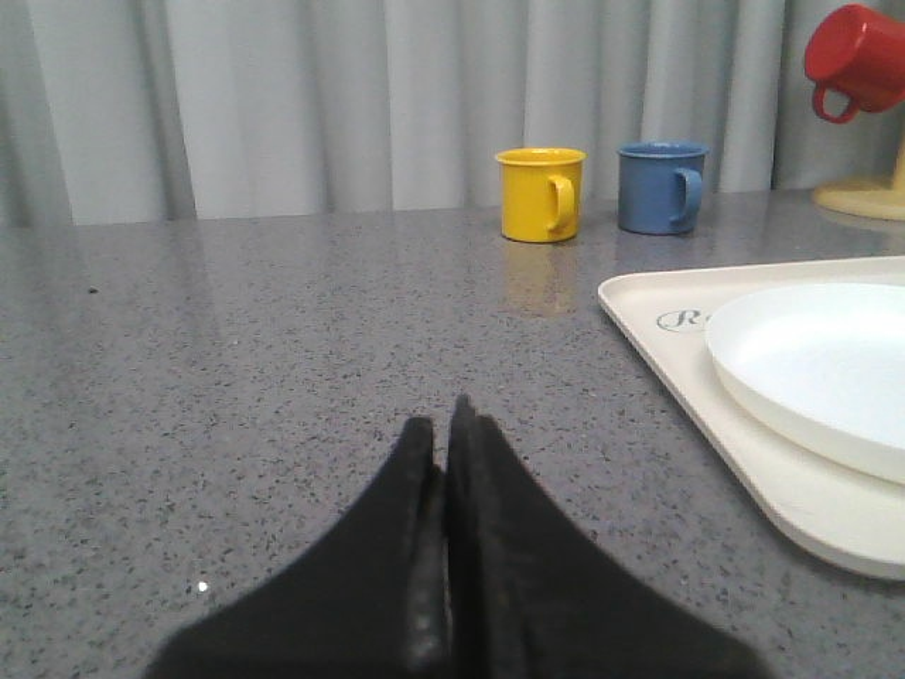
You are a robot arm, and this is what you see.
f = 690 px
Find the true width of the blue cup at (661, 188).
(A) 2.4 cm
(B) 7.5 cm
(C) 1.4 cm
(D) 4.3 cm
B
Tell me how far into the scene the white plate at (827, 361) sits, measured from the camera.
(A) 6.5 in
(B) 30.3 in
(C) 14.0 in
C
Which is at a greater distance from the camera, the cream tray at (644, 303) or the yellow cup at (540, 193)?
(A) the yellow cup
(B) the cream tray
A
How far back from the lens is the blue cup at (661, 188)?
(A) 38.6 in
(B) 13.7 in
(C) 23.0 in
C
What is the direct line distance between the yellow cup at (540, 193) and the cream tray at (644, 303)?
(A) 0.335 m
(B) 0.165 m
B
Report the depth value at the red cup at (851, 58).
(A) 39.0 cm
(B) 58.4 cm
B
